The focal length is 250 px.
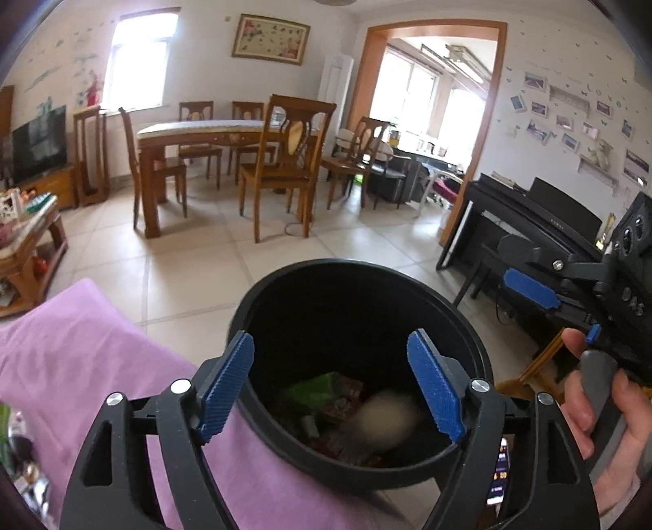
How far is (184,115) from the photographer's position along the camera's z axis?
2.180 metres

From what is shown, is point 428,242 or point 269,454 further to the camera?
point 428,242

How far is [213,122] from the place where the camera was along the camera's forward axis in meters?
1.581

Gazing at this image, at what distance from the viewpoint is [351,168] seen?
2.370m

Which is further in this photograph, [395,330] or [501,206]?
[501,206]

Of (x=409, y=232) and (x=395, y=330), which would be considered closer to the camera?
(x=395, y=330)

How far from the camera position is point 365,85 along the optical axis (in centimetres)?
278.6

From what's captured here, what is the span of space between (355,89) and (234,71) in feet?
5.487

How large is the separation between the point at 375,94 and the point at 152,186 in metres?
3.388

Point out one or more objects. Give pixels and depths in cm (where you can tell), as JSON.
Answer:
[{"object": "purple cloth", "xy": [82, 347]}, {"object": "green drink packet", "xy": [313, 387]}, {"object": "black round bin", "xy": [359, 268], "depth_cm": 31.8}, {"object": "black piano", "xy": [529, 220], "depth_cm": 110.5}, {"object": "wooden dining table", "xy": [195, 130], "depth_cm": 127.2}, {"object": "white fluffy ball", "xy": [387, 415]}]

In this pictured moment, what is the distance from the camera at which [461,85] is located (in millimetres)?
3115

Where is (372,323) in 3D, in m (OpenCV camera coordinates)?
(0.062, 0.069, 0.341)

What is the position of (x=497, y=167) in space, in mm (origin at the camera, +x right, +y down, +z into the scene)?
(1403, -884, 1595)

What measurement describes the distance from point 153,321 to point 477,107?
201.47 inches

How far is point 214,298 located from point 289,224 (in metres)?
1.020

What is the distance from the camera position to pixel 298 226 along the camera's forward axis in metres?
2.064

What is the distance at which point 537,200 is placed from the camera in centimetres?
115.8

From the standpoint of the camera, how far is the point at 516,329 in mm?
1516
